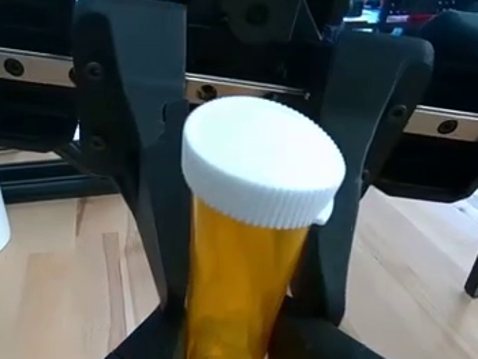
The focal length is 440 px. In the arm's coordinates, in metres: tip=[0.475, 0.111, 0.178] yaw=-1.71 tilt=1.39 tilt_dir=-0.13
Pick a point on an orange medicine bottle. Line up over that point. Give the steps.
Orange medicine bottle: pixel (261, 159)
Going straight down, the gripper lands at: (229, 311)
Error right in the picture ≈ 0.003 m
Error up in the picture ≈ -0.016 m, ignoring height (the point only appears above the landing spot because of the viewpoint)
Picture right, in the arm's axes = (cos(yaw), sin(yaw)) = (cos(-1.71), sin(-1.71)) = (-0.139, -0.990)
Picture up, in the arm's axes = (-sin(yaw), cos(yaw)) = (0.990, -0.139)
Move = error right · picture right + error up · picture up = 0.003 · (-0.139, -0.990) + (-0.016) · (0.990, -0.139) = (-0.016, -0.001) m
New position = tip + move = (0.475, 0.111) + (-0.016, -0.001) = (0.459, 0.110) m
Length of the move = √((-0.016)² + (-0.001)²) = 0.016 m
Lined up to begin with (within 0.02 m)? 0.016 < 0.02, so yes
